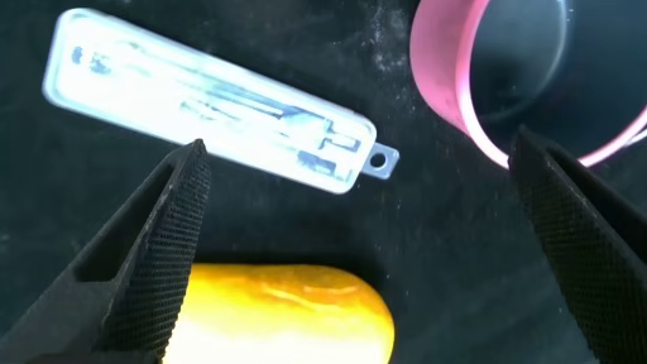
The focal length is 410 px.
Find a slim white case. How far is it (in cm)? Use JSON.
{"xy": [206, 101], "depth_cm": 15.8}
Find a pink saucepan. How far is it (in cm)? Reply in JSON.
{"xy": [560, 39], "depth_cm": 19.0}
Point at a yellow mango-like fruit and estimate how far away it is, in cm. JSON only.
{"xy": [278, 324], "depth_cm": 17.2}
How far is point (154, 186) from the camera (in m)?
0.096
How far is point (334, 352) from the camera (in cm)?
17.8
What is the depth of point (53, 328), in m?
0.065
